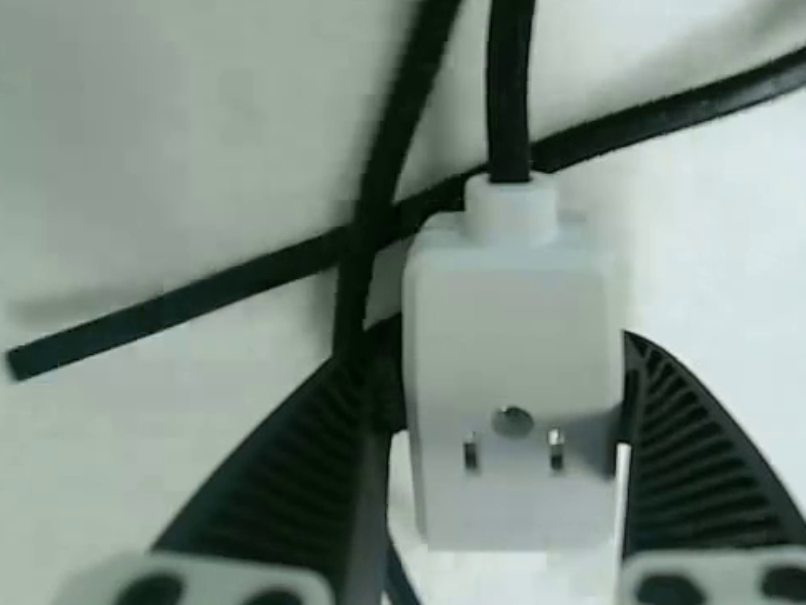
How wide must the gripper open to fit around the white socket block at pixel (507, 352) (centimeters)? about 3.0 centimeters
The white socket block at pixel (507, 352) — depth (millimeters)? about 99 millimeters
